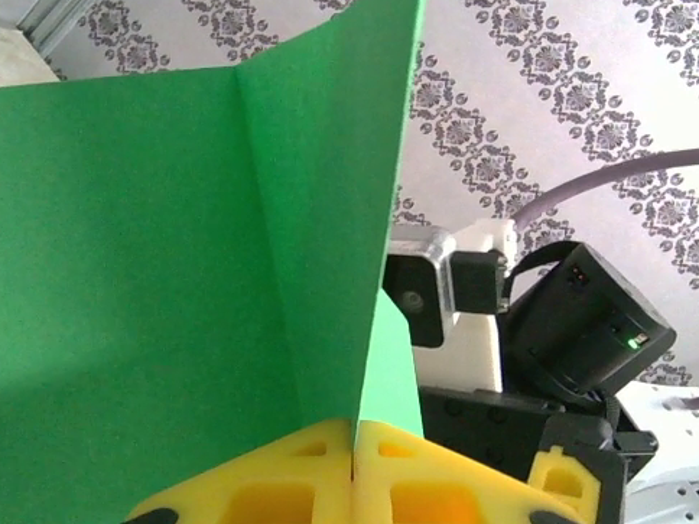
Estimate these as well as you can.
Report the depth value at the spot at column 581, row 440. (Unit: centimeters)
18.5 cm

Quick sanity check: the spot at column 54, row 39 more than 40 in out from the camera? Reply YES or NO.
NO

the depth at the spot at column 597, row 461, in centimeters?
17.6 cm

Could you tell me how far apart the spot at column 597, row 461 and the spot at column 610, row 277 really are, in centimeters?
10.2 cm

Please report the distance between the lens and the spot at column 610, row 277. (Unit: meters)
0.253 m

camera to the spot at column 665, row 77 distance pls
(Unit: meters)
0.649 m

